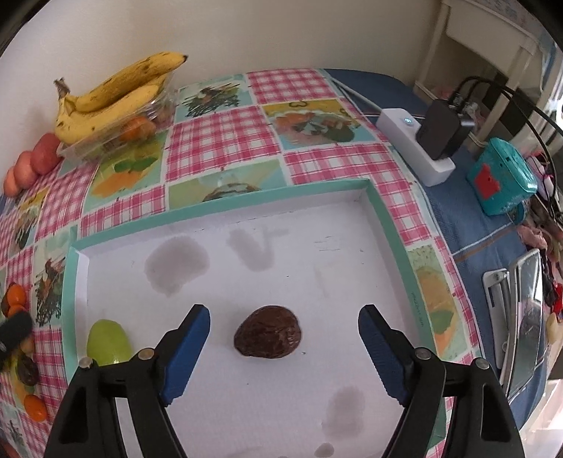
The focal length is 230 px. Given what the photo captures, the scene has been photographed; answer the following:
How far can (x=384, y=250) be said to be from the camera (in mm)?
178

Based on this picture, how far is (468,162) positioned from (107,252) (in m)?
0.482

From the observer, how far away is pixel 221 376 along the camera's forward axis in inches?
5.23

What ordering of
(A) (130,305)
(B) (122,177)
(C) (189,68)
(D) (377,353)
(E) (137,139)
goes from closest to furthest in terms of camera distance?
(D) (377,353)
(A) (130,305)
(B) (122,177)
(E) (137,139)
(C) (189,68)

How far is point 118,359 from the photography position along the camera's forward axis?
0.354 ft

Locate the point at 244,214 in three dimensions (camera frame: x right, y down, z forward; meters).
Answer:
(-0.030, -0.012, 0.184)

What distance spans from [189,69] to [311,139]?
0.271 m

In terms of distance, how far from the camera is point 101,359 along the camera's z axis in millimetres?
101

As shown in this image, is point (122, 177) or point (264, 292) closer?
point (264, 292)

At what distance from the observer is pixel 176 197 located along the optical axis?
19.9 centimetres

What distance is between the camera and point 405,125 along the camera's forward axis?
0.765 ft

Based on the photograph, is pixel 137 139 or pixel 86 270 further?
pixel 137 139

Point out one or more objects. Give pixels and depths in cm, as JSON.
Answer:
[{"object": "green pear", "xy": [109, 342], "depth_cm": 10.9}, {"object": "white tray", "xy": [224, 211], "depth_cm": 17.7}, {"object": "dark brown fruit", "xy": [268, 337], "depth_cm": 12.3}]

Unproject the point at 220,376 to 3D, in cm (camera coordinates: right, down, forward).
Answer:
(-4.4, 10.3, 13.3)

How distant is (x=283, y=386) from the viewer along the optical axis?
5.16 inches

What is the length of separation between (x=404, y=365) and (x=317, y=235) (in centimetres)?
13.4

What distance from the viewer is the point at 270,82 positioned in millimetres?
313

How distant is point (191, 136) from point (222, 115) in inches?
2.25
